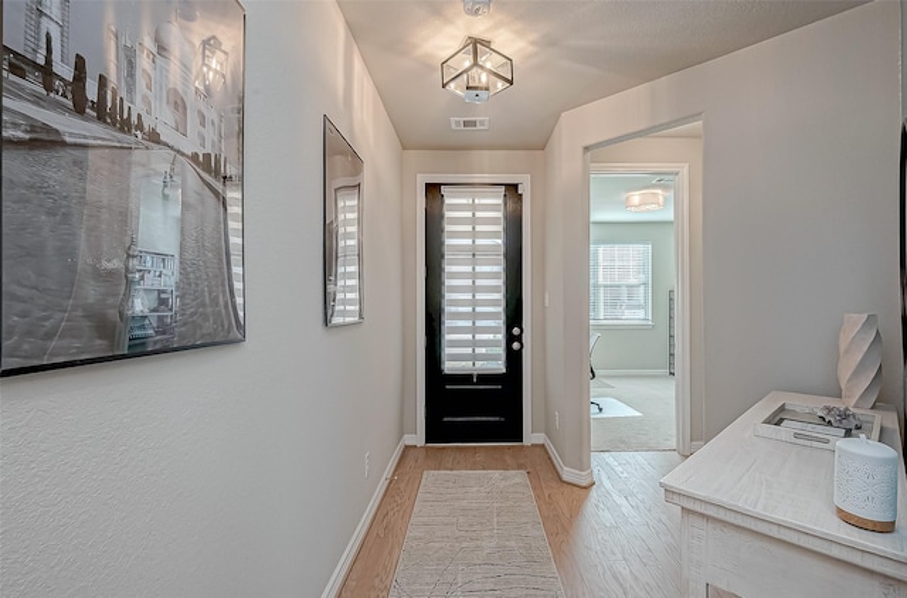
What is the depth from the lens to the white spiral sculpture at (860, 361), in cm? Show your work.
Edge pixels: (861, 313), (857, 408)
True size across the line of sight ≈ 35.5 cm
Size in pixels = √((861 - 857)² + (408 - 313)²) = 95 px
Focal length ≈ 420 px
Distance from the camera = focal length · true size / size in pixels = 420 · 35.5 / 95 = 156.9 cm
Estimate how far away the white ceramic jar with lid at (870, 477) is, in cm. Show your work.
Edge pixels: (864, 435), (864, 530)
True size across the line of sight ≈ 17.7 cm
Size in pixels = 530 - 435 = 95 px
Distance from the camera = focal length · true size / size in pixels = 420 · 17.7 / 95 = 78.3 cm
